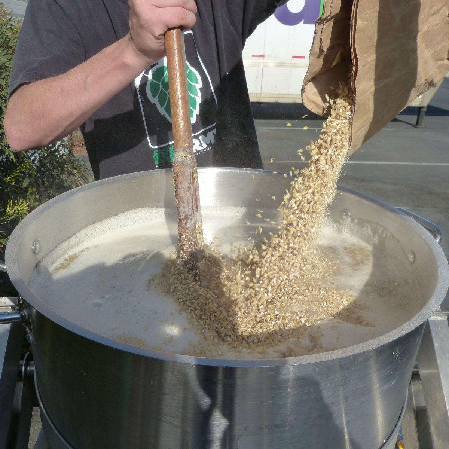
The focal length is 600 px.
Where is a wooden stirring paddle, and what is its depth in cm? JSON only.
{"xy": [183, 155], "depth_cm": 95.8}
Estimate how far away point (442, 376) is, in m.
0.88
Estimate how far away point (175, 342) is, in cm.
84.1
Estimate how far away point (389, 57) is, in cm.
86.2
